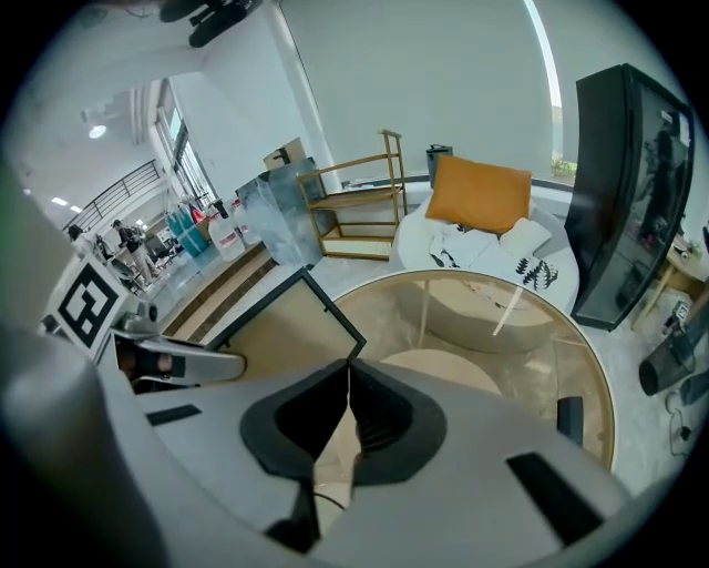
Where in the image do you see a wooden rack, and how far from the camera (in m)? (x=360, y=200), 0.94 m
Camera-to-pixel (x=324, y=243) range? About 1.32 m.
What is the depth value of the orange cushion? About 0.67 m.
